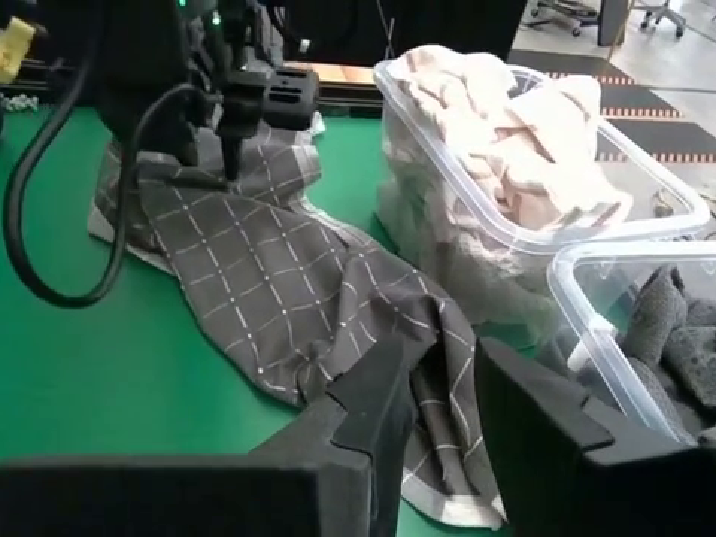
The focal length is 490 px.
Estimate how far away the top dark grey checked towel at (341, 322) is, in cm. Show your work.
True size: about 15.2 cm
Endpoints: (265, 389), (407, 265)
Size in pixels = sqrt((407 - 265)^2 + (389 - 265)^2) = 189 px
Depth = focal length * true size / size in pixels = 490 * 15.2 / 189 = 39.4 cm
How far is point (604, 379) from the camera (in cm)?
22.9
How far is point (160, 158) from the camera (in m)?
0.40
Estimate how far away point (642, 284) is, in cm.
30.0
